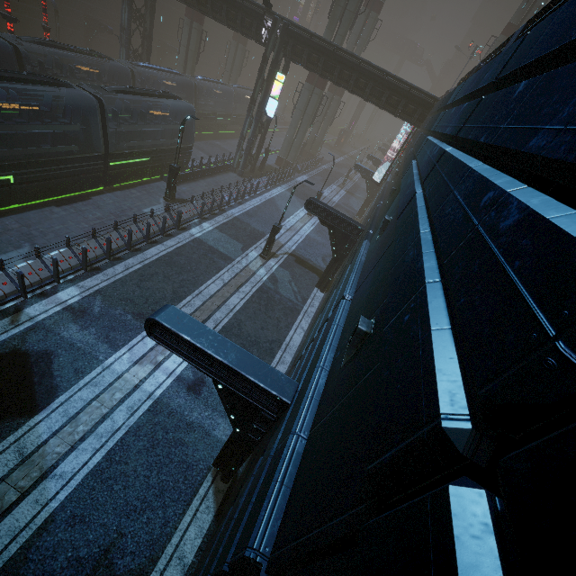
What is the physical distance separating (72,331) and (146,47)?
30561 mm

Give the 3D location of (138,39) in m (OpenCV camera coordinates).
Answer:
(-20.98, -34.83, 40.31)

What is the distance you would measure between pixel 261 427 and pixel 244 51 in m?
50.5

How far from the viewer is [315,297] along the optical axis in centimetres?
1795

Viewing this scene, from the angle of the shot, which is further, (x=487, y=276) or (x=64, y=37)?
(x=64, y=37)

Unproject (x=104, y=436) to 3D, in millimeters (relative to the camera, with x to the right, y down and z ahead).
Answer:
(-5361, 4333, 8430)

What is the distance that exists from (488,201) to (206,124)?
3885 centimetres

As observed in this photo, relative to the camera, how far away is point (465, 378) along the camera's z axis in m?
1.62

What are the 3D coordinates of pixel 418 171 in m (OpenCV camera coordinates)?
(4.00, -3.56, 8.79)

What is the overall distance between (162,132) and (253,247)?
11927 millimetres

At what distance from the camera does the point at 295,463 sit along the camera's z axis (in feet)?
13.4

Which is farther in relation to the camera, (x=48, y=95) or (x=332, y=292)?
(x=48, y=95)

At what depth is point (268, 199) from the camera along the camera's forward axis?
26.7 meters

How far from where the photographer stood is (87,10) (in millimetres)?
33125

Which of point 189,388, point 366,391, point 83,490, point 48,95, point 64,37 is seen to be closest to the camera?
point 366,391

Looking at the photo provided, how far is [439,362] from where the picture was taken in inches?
69.2

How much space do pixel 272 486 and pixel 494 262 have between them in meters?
3.76

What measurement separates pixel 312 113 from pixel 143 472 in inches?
1368

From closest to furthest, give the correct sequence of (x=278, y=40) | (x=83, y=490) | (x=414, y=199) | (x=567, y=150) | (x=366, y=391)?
1. (x=567, y=150)
2. (x=366, y=391)
3. (x=414, y=199)
4. (x=83, y=490)
5. (x=278, y=40)

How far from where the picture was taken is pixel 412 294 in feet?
9.24

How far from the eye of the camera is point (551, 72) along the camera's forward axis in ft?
8.76

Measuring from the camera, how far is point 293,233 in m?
23.4

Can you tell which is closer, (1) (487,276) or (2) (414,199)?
(1) (487,276)
